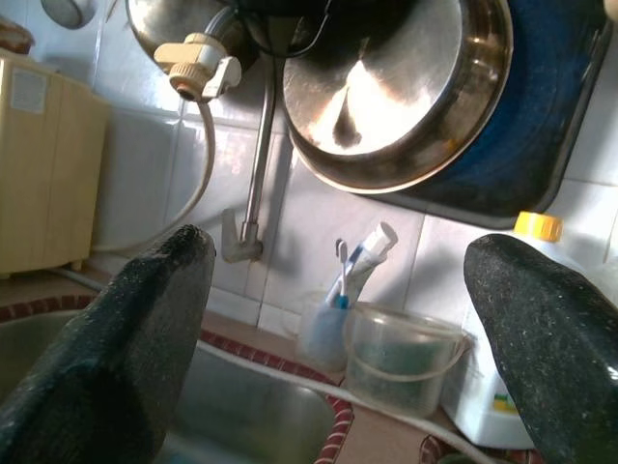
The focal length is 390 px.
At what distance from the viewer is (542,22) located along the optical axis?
0.374m

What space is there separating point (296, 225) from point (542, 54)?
32.9 centimetres

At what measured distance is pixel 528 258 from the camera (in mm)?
80

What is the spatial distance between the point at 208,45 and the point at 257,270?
0.302m

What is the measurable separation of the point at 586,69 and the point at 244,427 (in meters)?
0.520

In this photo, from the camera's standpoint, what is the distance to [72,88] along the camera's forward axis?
0.529 metres

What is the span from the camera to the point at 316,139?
448 millimetres

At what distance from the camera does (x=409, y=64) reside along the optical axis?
14.98 inches

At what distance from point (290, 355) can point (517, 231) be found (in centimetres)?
29.1

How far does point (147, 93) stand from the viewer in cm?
60.6

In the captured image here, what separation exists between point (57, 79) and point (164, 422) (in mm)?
577

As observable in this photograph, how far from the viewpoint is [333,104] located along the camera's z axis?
0.432 metres

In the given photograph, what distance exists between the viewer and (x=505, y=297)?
8.2cm

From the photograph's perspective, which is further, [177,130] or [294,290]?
[177,130]

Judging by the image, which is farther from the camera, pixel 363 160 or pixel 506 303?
pixel 363 160

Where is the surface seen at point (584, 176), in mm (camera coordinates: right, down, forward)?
(296, -53, 419)

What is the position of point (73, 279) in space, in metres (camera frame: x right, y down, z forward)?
(-0.346, 0.079, 0.567)

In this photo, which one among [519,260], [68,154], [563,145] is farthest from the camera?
[68,154]

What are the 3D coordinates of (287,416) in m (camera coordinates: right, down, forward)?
(-0.026, 0.210, 0.428)

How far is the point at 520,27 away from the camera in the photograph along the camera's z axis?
14.86 inches

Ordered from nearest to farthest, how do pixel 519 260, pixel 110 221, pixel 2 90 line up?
pixel 519 260, pixel 2 90, pixel 110 221

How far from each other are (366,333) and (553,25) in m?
0.347

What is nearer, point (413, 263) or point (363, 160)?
point (363, 160)
